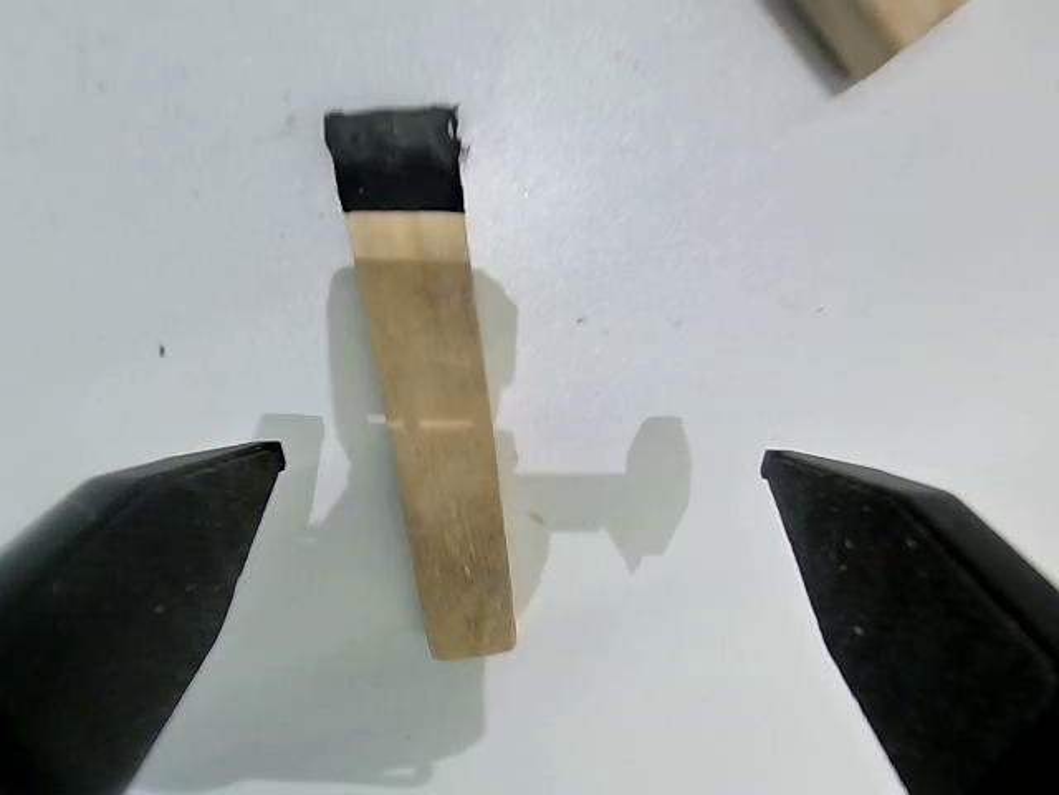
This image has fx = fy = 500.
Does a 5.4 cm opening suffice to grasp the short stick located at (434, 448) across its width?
yes

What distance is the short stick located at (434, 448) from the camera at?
12.1 cm.

